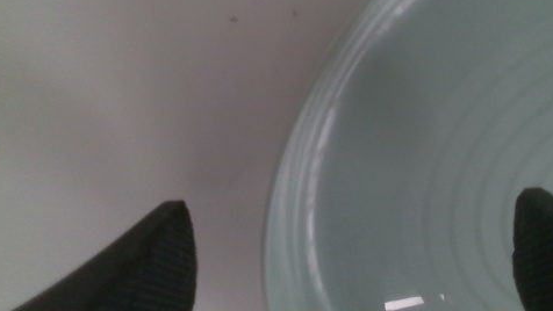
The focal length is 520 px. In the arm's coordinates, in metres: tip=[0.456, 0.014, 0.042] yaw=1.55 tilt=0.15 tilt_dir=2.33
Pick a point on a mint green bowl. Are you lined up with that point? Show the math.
Mint green bowl: at (515, 79)
Spot straight below the gripper: (350, 191)
Gap right in the image ≈ 0.043 m
Gap up in the image ≈ 0.027 m
Image right, in the arm's axes = (cos(yaw), sin(yaw)) = (cos(1.55), sin(1.55)) = (0.021, 1.000)
Image up, in the arm's axes = (-sin(yaw), cos(yaw)) = (-1.000, 0.021)
Move = gap right × image right + gap up × image up = 0.043 × (0.021, 1.000) + 0.027 × (-1.000, 0.021) = (-0.026, 0.044) m
Goal = tip + move = (0.456, 0.014) + (-0.026, 0.044) = (0.430, 0.058) m
Length of the move = √((-0.026)² + 0.044²) = 0.051 m
Lined up (within 0.02 m)? 0.051 ≥ 0.02, so no
